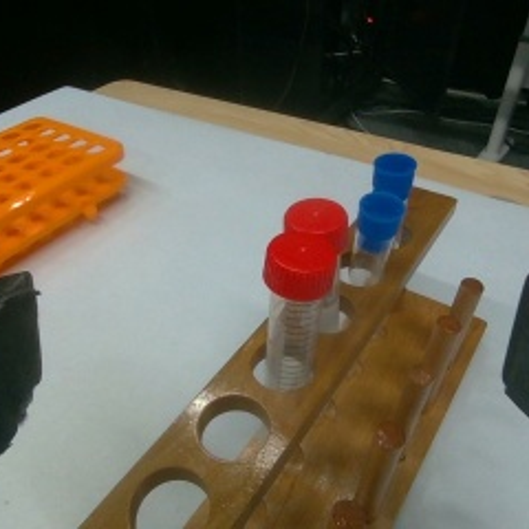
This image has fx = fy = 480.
[request] If the wrist camera were rolled a half turn about its viewing axis before the shot, which side of the red cap seen at column 298, row 274 would the blue cap seen at column 393, row 166 appear on, right or left?
A) right
B) left
[reply] B
[request] Picture this frame reflected across its horizontal center line. On which side of the red cap seen at column 298, row 274, left or right, does the blue cap seen at column 393, row 166 land?
A) left
B) right
[reply] B
